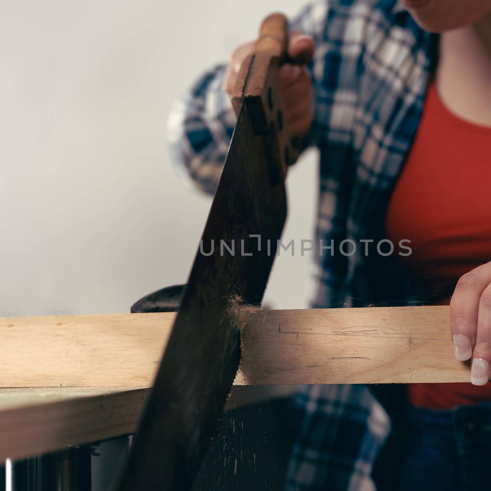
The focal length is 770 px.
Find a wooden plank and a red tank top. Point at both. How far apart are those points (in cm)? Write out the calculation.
Wooden plank: pixel (427, 346), depth ≈ 44.5 cm
Red tank top: pixel (473, 219), depth ≈ 68.5 cm
Gap across the image ≈ 11.4 cm
Depth gap = 68.5 − 44.5 = 24.0 cm
Total distance = √(gap across the image² + depth gap²) = √(11.4² + 24.0²) = 26.6 cm
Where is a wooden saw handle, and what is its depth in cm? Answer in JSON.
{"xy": [267, 95], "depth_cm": 55.3}
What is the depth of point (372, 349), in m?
0.449
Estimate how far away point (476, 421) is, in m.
0.640
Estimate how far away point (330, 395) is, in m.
0.754
